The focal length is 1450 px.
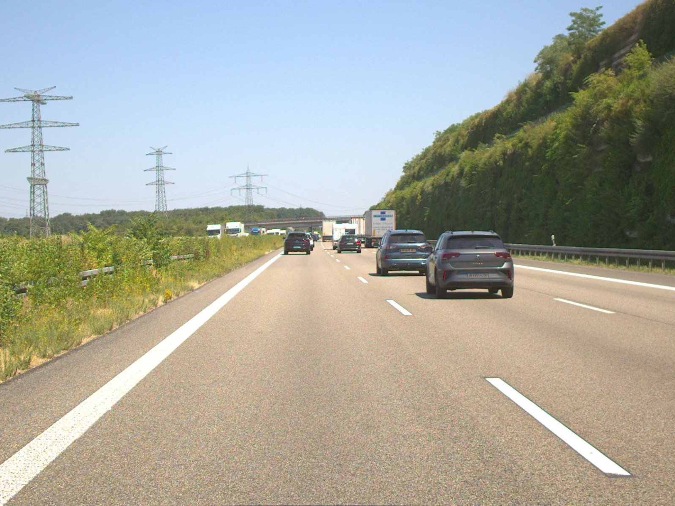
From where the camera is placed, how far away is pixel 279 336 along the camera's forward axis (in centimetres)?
2079

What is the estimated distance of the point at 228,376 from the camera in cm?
1518

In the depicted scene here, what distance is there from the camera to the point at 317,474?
30.1ft

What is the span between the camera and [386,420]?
1170 cm

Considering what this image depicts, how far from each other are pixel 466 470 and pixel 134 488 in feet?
6.95

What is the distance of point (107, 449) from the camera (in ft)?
33.1

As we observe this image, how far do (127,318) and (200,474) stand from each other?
14122 millimetres

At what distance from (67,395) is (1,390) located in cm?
74

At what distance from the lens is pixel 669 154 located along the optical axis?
68121mm

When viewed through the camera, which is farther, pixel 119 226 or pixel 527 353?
pixel 119 226

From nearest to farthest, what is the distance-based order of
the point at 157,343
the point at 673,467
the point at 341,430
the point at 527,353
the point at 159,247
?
1. the point at 673,467
2. the point at 341,430
3. the point at 527,353
4. the point at 157,343
5. the point at 159,247

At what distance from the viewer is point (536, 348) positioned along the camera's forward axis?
18.8m

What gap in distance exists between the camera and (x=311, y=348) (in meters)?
18.9

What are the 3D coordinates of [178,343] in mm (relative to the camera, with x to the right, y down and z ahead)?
(-2161, 1211, 19575)

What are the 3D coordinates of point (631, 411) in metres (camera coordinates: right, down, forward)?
(2.49, 1.33, 12.25)

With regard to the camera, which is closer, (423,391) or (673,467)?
(673,467)

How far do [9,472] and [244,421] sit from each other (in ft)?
9.30

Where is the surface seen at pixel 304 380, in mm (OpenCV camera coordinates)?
(-340, 1300, 14863)

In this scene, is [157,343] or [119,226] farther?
[119,226]

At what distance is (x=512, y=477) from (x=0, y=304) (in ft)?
38.8

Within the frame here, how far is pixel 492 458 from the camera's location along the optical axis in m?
9.74

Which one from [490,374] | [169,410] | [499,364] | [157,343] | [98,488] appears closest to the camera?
[98,488]

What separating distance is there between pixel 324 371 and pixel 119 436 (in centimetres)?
524
